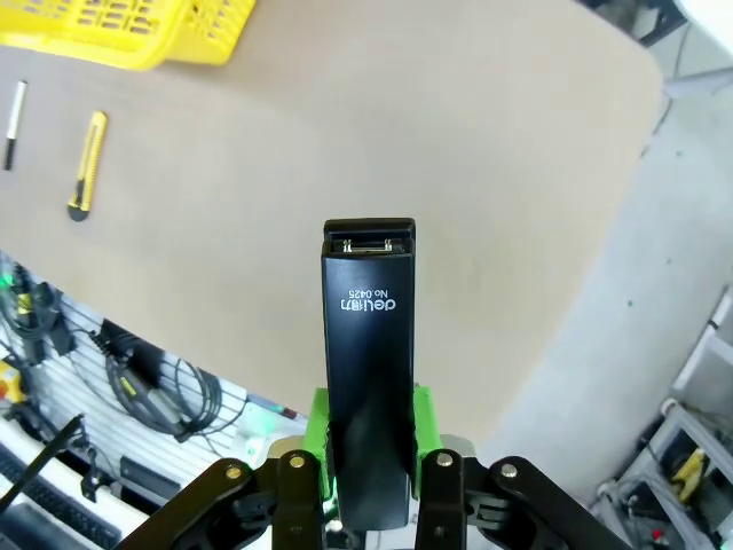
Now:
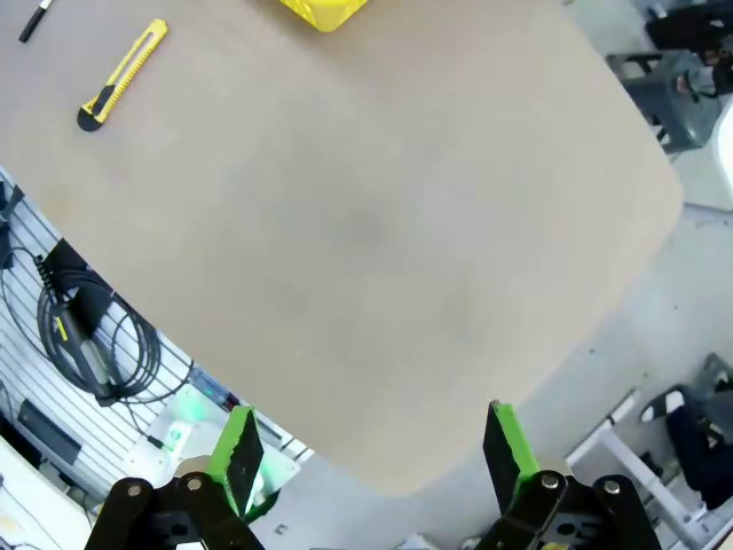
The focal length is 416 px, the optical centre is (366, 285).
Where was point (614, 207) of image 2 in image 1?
[576, 105]
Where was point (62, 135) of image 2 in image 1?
[61, 230]
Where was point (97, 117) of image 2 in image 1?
[82, 207]
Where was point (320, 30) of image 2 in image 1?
[216, 64]
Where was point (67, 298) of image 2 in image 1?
[126, 358]
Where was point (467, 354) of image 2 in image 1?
[470, 305]
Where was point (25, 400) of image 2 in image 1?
[122, 456]
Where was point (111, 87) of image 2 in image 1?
[83, 180]
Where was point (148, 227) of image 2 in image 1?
[151, 280]
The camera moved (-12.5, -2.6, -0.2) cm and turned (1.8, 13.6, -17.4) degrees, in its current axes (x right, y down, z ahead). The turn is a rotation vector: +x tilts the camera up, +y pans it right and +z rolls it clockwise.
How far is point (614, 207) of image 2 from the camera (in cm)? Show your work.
Match in image 1: (576, 105)
Lens distortion: too large to triangulate
Depth by eye ≈ 44.5 cm
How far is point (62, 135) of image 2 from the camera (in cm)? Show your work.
Match in image 1: (61, 230)
Lens distortion: too large to triangulate
Depth by eye ≈ 36.2 cm
